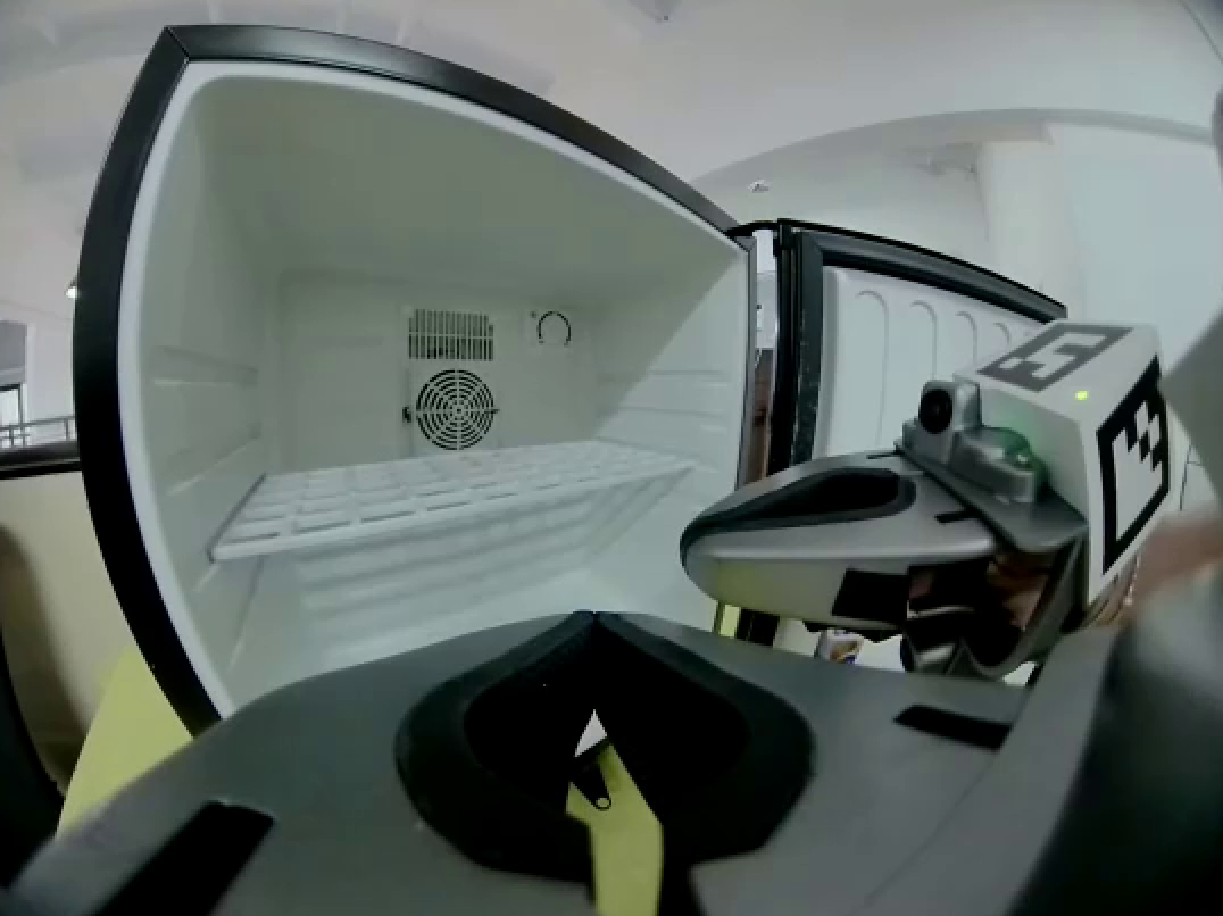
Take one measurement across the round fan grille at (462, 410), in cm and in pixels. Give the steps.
Actual size ≈ 8.4 cm
Opposite edges: (414, 410), (496, 410)
Apparent size = 496 - 414 = 82 px
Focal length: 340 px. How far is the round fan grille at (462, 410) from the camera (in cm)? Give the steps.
Depth = focal length · actual size / apparent size = 340 · 8.4 / 82 = 34.8 cm
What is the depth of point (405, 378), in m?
0.30
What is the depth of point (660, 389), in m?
0.35
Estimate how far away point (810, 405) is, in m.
0.26
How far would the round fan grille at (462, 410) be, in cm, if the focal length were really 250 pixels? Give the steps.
Depth = focal length · actual size / apparent size = 250 · 8.4 / 82 = 25.6 cm
